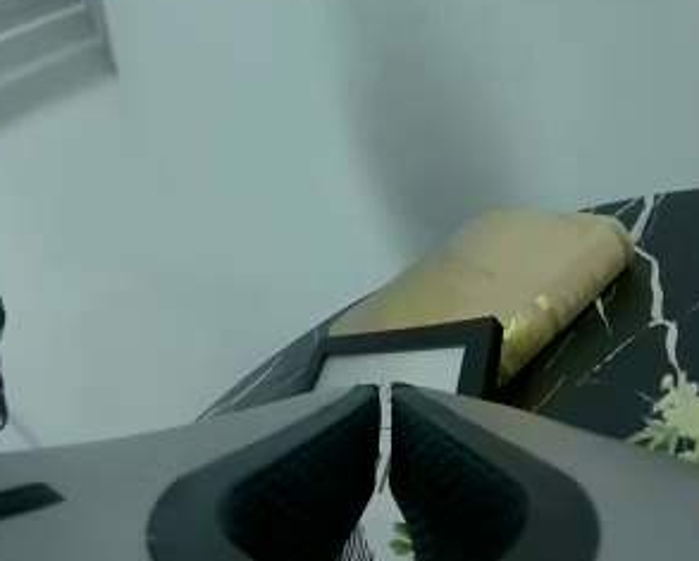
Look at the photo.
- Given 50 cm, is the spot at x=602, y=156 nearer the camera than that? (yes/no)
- yes
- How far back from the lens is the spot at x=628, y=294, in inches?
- around 8.1 in
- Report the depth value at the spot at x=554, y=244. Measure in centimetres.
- around 23.2 cm
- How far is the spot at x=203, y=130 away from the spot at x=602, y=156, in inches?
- around 34.8 in
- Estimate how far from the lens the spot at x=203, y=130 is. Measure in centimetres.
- around 85.0 cm
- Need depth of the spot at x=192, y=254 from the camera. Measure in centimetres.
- around 127.8 cm
